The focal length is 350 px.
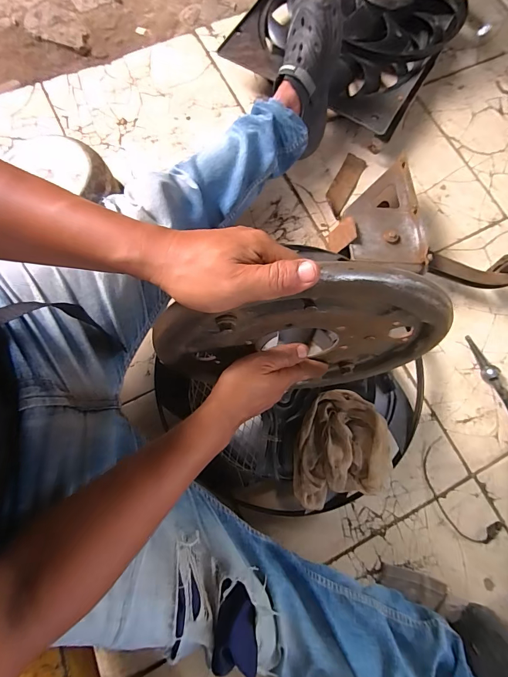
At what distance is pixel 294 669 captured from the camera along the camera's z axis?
17.66 inches

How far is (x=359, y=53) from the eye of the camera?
77.0 cm

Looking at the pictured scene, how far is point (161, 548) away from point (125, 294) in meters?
0.319

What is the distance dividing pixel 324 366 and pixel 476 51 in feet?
3.146

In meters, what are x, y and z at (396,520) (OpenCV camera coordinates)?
(0.248, 0.315, 0.615)

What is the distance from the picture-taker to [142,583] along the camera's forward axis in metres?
0.375

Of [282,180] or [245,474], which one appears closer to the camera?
[245,474]

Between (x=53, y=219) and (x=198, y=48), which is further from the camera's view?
(x=198, y=48)

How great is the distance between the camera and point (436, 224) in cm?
76.2

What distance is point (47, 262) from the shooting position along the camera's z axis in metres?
0.282

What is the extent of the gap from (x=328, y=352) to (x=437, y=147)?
68.3 cm

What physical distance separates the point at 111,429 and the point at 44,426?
0.086 meters

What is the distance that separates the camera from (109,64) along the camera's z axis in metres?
0.831

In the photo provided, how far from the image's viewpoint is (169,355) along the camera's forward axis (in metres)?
0.381

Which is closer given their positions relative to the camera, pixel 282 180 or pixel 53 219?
pixel 53 219

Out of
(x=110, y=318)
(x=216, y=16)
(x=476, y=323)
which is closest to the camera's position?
(x=110, y=318)

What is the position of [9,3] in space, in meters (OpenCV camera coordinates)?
(-0.575, -0.787, 0.832)

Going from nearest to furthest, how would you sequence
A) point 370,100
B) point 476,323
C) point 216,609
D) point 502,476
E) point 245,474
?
1. point 216,609
2. point 245,474
3. point 502,476
4. point 476,323
5. point 370,100

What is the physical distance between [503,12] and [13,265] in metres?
1.266

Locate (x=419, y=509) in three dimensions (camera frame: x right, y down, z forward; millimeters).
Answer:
(289, 298, 618)

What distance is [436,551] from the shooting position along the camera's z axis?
0.598 m

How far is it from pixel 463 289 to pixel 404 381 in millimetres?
234

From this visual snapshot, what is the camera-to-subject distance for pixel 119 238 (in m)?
0.246
